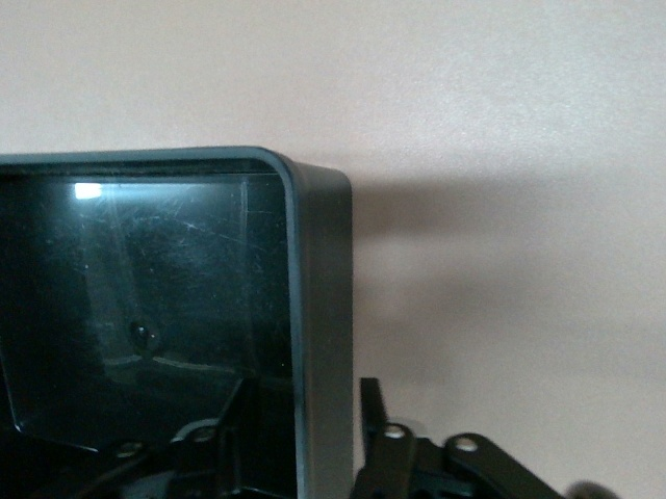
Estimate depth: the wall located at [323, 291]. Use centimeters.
14.6
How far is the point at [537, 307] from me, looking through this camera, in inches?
7.9
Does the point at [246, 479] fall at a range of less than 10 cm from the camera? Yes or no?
no
